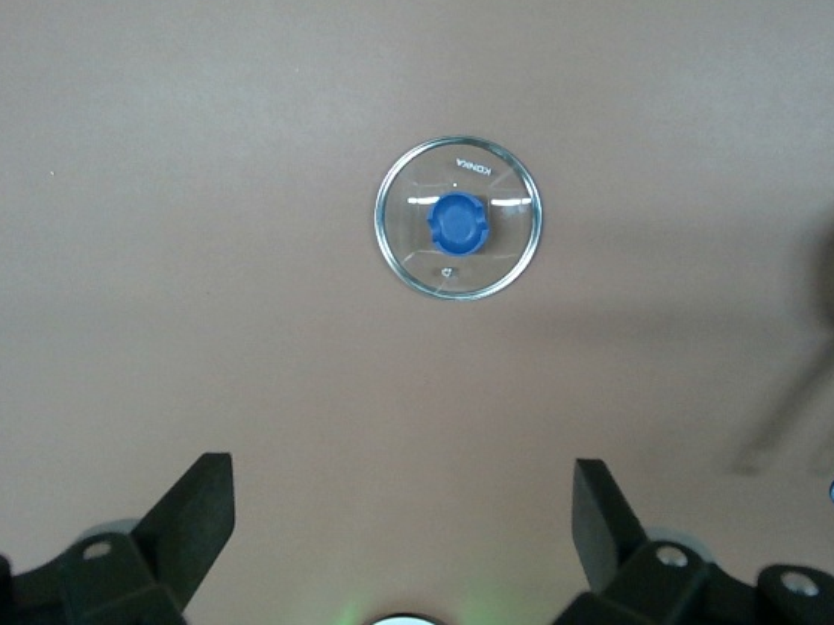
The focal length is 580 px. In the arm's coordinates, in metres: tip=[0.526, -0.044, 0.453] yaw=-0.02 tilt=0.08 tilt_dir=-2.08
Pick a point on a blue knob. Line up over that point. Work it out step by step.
Blue knob: pixel (457, 215)
Going straight down, the gripper lands at: (446, 265)
Offset right in the image ≈ 0.013 m
Offset up in the image ≈ 0.055 m
Image right, in the arm's axes = (cos(yaw), sin(yaw)) = (cos(-0.02), sin(-0.02)) = (1.000, -0.020)
Image up, in the arm's axes = (-sin(yaw), cos(yaw)) = (0.020, 1.000)
Move = offset right * image right + offset up * image up = 0.013 * (1.000, -0.020) + 0.055 * (0.020, 1.000) = (0.014, 0.055) m
Goal = tip + move = (0.526, -0.044) + (0.014, 0.055) = (0.540, 0.011) m
Distance to move = sqrt(0.014^2 + 0.055^2) = 0.057 m
Lined up before moving (within 0.02 m)? 0.057 >= 0.02, so no
